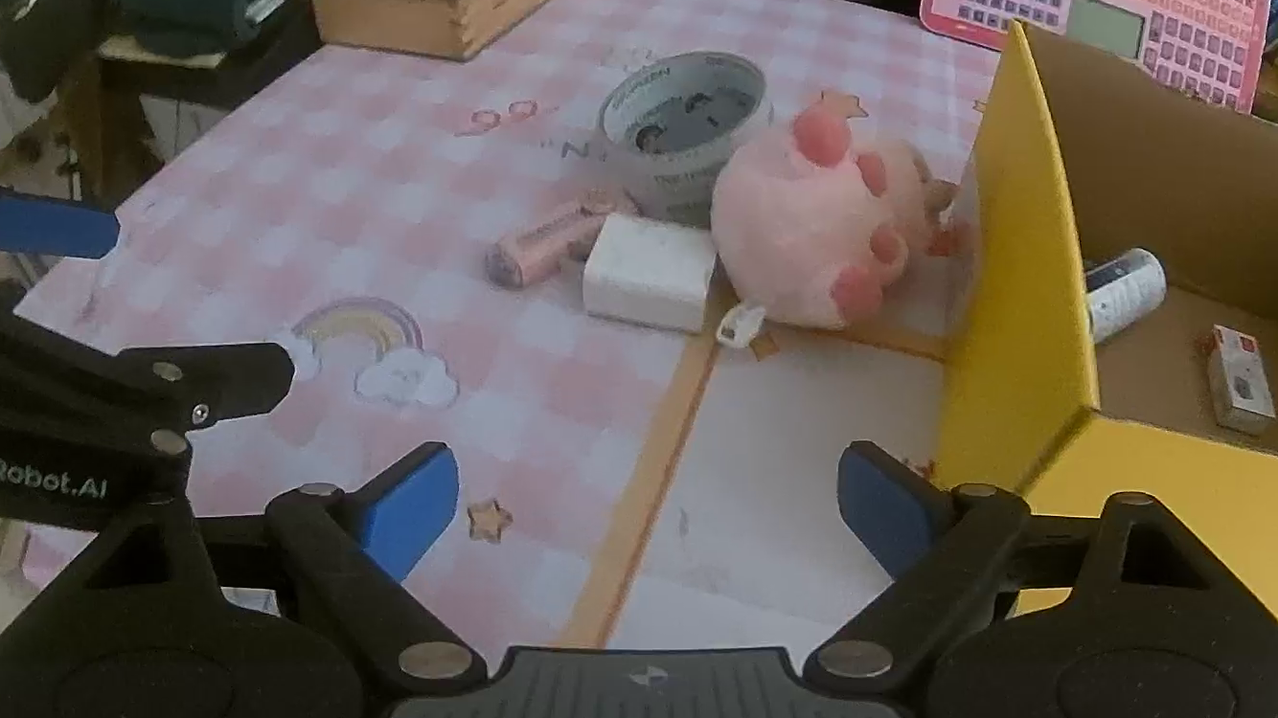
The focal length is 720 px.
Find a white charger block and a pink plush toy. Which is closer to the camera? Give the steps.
White charger block: at (649, 269), depth ~ 28.9 cm
Pink plush toy: at (819, 221), depth ~ 25.9 cm
Depths: 25.9 < 28.9
Closer: pink plush toy
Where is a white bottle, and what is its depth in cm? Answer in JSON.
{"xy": [1128, 286], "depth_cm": 27.4}
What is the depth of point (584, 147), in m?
0.396
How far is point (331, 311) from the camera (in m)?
0.308
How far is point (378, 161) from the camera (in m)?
0.391
